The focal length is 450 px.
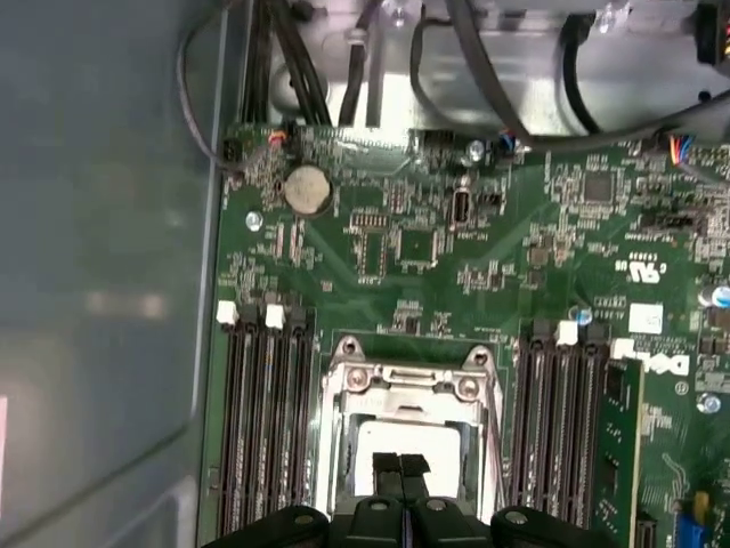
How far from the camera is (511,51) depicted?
8.09 inches

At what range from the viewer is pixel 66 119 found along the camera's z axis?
0.12 metres

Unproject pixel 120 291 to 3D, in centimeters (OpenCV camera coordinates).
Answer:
(-7.7, 0.4, 14.1)

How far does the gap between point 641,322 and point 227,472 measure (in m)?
0.19

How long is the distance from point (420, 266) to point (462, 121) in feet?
0.23

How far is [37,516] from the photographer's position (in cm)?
11.2

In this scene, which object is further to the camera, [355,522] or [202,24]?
[202,24]

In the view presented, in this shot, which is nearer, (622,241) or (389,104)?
(622,241)

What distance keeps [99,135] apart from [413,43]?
0.480ft

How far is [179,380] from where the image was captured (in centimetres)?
18.2

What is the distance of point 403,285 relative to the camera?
19.5cm

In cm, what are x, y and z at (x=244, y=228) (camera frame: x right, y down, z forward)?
(-5.4, -2.3, 20.2)

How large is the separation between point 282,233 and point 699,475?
20.1 cm

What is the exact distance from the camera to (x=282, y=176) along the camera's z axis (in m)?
0.20

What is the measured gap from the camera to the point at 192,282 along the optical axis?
0.615ft

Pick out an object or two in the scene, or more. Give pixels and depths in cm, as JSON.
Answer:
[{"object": "green motherboard", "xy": [434, 227], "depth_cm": 19.4}, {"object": "small silvery-grey square cpu", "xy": [447, 438], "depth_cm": 18.4}, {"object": "thin silvery cpu cover", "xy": [411, 383], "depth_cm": 18.8}]

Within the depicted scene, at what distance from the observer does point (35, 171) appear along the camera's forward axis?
106 millimetres

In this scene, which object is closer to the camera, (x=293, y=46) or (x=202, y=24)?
(x=202, y=24)
